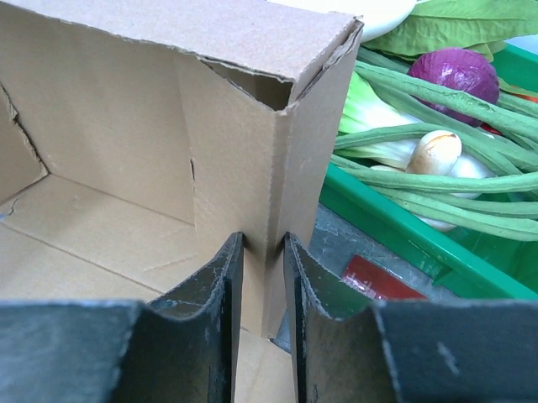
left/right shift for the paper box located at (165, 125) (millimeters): left 58
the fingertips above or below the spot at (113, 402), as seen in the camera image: above
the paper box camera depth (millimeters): 196
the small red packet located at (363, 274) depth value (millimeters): 259
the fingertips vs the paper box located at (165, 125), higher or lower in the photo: lower
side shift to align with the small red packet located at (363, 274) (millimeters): right 79
